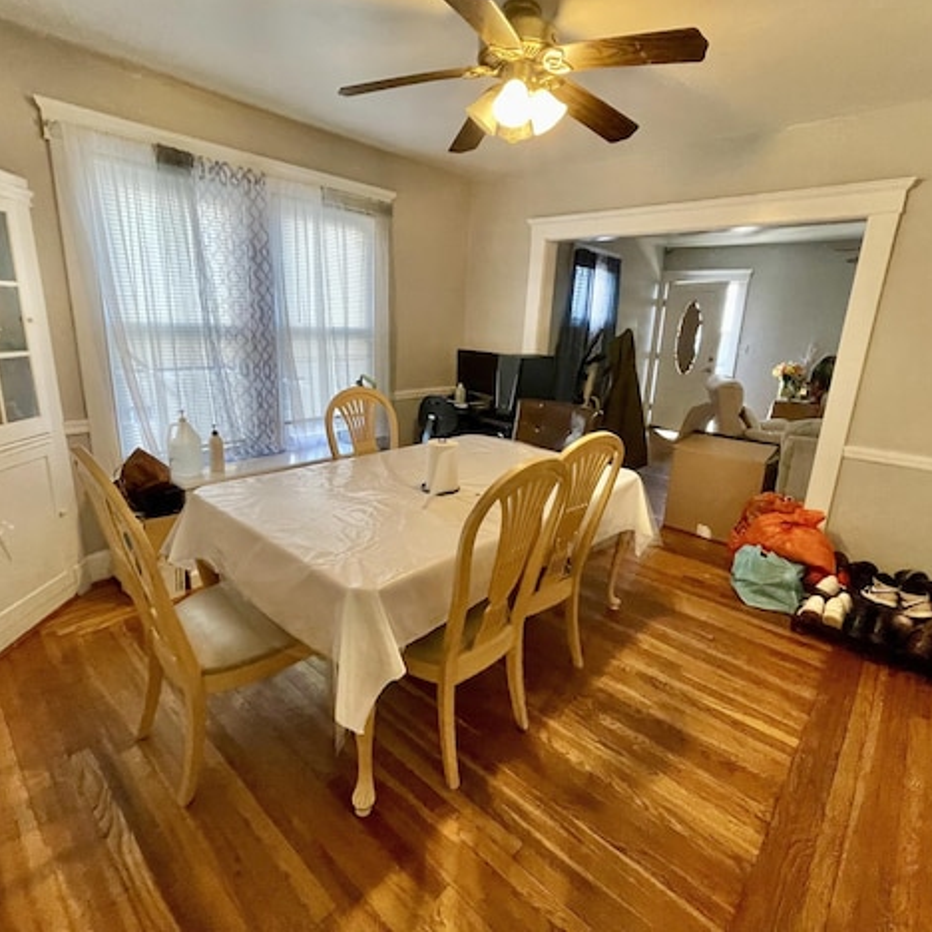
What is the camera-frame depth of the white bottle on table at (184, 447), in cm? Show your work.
Edge pixels: (179, 413), (190, 481)
Real span across the line of sight ≈ 34.5 cm
Span in the image = sqrt((190 - 179)^2 + (481 - 413)^2) = 69 px
Focal length ≈ 510 px
Depth = focal length * real span / span in the image = 510 * 34.5 / 69 = 255.0 cm
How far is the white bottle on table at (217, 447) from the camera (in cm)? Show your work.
Edge pixels: (214, 425), (217, 475)
Real span across the line of sight ≈ 25.5 cm
Span in the image = sqrt((217 - 214)^2 + (475 - 425)^2) = 50 px
Depth = focal length * real span / span in the image = 510 * 25.5 / 50 = 260.1 cm
